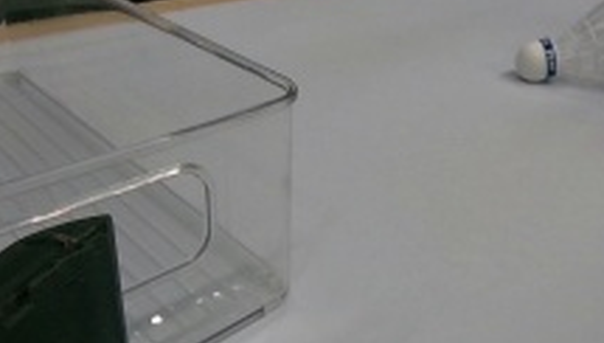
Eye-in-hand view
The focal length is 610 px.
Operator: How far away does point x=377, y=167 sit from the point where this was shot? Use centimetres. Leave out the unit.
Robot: 29.4
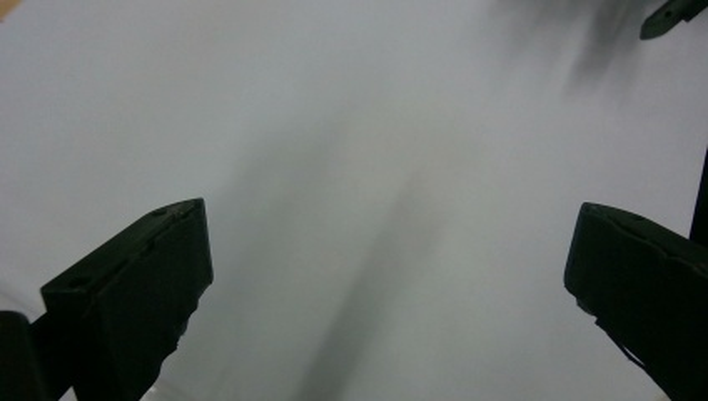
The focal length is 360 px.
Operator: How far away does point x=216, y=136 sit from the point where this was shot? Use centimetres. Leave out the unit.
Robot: 24.2
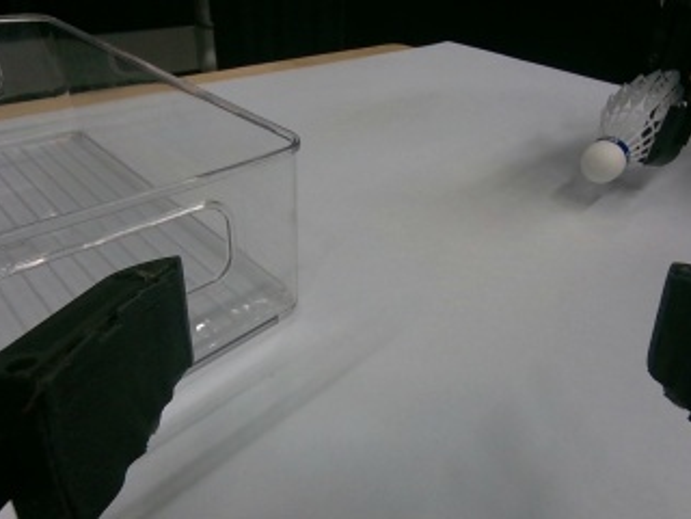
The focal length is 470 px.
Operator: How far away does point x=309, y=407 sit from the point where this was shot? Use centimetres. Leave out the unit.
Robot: 17.1
